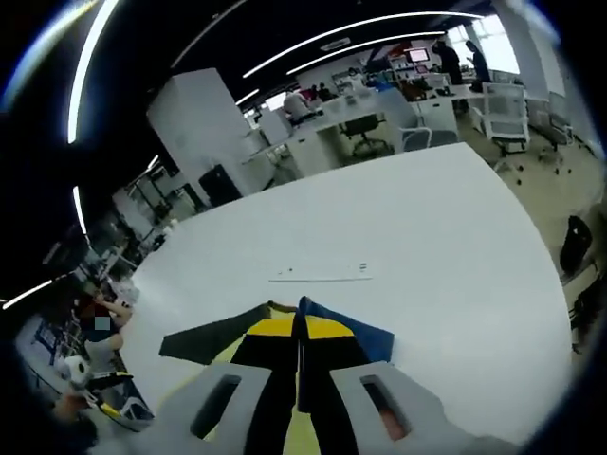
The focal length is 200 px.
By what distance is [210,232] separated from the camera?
41.31 inches

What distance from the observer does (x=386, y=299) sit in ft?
1.149

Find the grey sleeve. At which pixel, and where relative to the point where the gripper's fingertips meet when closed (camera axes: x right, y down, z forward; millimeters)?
(204, 341), offset (-282, 267, 326)

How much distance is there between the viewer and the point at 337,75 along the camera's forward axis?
14.375 feet

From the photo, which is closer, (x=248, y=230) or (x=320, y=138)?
(x=248, y=230)

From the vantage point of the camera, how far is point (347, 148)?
9.665 ft

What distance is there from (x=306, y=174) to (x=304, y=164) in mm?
138

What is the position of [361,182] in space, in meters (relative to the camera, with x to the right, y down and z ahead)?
(0.233, -0.171, 0.724)

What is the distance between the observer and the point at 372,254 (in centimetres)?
45.2

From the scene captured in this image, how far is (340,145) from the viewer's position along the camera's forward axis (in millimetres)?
2662

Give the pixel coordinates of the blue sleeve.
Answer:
(365, 339)

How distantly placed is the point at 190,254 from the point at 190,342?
589mm

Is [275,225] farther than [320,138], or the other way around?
[320,138]

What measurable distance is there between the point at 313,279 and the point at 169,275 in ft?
2.826

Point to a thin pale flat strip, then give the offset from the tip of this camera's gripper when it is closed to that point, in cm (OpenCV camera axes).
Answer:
[322, 275], offset (4.3, 6.0, 34.7)

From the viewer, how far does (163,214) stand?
14.747 feet

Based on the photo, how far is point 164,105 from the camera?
2.212 metres

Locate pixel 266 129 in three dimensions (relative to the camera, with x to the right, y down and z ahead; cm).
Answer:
(-42.3, -121.3, 224.5)

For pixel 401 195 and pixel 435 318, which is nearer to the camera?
pixel 435 318

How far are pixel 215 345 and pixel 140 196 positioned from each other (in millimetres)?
5881
